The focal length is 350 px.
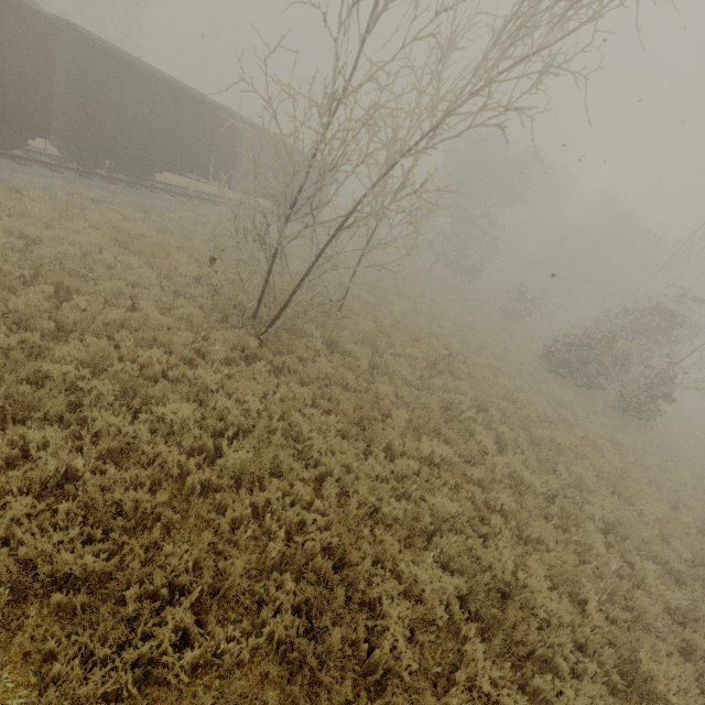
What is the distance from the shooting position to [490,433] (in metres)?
9.71

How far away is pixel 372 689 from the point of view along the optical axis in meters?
4.07

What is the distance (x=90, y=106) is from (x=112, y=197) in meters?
3.17

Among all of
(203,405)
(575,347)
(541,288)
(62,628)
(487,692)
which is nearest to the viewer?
(62,628)

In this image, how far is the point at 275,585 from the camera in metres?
4.43

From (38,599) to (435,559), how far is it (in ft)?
16.5

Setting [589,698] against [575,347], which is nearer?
[589,698]

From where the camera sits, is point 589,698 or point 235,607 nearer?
point 235,607

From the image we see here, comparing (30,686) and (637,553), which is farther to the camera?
(637,553)

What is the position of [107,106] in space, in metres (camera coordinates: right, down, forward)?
(-9.56, -9.60, 13.75)

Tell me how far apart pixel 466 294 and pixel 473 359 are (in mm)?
18635

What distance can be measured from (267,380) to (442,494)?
4416 millimetres

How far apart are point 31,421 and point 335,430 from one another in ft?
16.4

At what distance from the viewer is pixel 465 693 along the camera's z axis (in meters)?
4.06

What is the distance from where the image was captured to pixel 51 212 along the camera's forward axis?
35.8 feet

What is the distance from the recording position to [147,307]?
8.23m

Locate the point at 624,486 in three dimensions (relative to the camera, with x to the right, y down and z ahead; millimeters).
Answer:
(7932, 3910, 10297)

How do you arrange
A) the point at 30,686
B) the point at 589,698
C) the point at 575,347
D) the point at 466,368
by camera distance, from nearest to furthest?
the point at 30,686
the point at 589,698
the point at 466,368
the point at 575,347

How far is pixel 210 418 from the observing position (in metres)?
6.12

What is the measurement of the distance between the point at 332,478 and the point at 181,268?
28.2 ft

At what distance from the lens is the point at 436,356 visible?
14008 millimetres

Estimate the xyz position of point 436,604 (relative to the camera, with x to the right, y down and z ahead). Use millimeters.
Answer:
(1174, 3506, 4910)

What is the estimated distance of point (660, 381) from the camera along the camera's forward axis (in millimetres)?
16469
